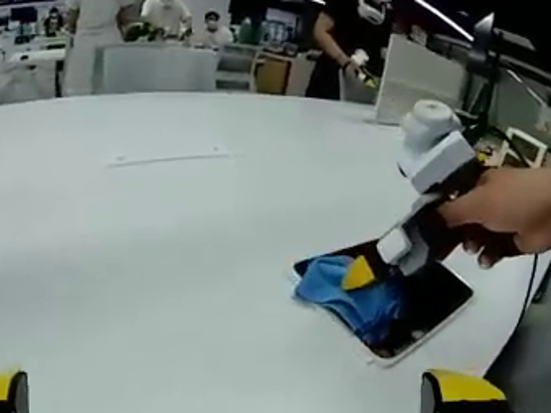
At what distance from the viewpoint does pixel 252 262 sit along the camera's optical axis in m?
0.420

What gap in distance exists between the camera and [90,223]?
1.392ft

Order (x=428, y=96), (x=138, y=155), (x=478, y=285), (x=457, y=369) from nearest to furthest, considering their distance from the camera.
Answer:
1. (x=457, y=369)
2. (x=478, y=285)
3. (x=138, y=155)
4. (x=428, y=96)

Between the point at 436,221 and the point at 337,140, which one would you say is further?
the point at 337,140

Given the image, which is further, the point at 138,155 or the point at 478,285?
the point at 138,155

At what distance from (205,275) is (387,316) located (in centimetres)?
20.6

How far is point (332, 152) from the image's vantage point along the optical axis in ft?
3.113

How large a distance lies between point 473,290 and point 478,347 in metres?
0.130

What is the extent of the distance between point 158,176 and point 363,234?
1.212 feet

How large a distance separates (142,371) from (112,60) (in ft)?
4.291

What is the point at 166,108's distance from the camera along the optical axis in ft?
3.631

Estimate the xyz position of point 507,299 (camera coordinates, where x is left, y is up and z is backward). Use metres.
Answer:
(-0.387, -0.137, -0.454)

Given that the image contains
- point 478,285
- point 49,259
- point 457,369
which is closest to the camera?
point 457,369

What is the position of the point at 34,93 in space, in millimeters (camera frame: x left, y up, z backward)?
(1792, 928, -2073)

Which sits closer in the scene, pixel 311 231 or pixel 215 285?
pixel 215 285

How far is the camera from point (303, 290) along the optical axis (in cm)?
36.5

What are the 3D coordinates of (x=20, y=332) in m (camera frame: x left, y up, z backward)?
(0.235, -0.115, -0.240)

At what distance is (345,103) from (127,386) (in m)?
1.838

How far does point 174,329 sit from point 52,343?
118 millimetres

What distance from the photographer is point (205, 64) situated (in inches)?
55.12

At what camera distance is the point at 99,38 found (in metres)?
2.093

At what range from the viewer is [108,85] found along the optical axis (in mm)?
1212

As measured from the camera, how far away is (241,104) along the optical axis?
133.5cm
